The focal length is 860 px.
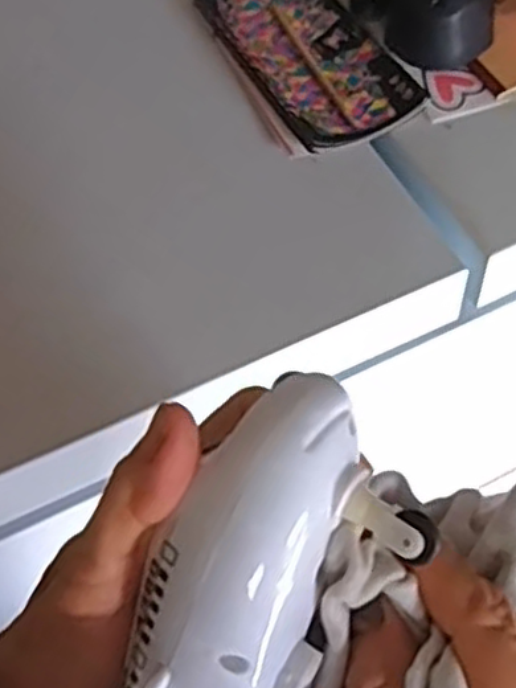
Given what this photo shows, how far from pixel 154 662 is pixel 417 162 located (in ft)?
1.193

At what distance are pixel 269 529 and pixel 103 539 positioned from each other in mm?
46

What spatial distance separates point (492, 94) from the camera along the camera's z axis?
52.8cm

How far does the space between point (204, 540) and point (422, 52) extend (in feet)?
1.373

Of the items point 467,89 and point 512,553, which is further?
point 467,89

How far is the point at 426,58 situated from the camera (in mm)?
542

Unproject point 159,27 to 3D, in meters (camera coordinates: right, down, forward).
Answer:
(-0.069, -0.221, 0.586)

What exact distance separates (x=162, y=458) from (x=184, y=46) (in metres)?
0.425

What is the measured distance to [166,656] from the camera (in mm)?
223

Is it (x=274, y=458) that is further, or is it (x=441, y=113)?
(x=441, y=113)

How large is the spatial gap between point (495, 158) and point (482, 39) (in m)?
0.099

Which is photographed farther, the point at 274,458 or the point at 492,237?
the point at 492,237

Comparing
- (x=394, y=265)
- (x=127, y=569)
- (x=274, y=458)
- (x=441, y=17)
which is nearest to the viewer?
(x=274, y=458)

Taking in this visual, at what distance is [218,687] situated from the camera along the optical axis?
21.8 cm

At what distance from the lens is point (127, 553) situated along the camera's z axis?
0.232 m

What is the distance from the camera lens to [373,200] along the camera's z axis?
497 millimetres

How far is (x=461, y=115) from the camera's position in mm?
521

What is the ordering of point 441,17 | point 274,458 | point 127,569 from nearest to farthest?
point 274,458, point 127,569, point 441,17

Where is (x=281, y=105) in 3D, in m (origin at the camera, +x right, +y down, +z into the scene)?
(0.015, -0.150, 0.528)

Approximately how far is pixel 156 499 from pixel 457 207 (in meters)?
0.328

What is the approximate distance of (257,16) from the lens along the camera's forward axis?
58.1 cm

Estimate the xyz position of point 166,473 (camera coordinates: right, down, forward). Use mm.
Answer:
(-23, 32, 218)

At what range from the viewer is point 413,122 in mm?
522
